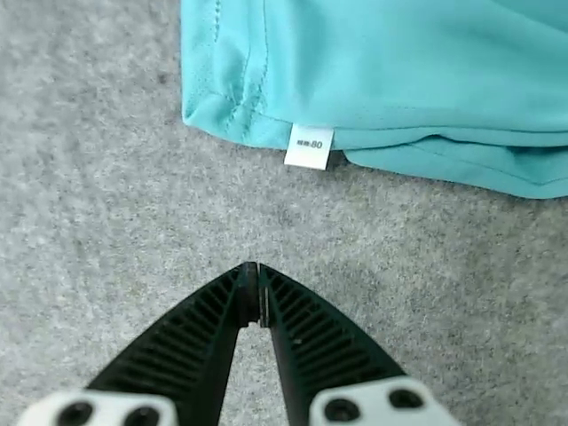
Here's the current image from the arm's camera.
[request] Can you tell how far the small white tag is from the camera? Report lengths in cm. A rough figure will do.
[reply] It's about 14 cm away.
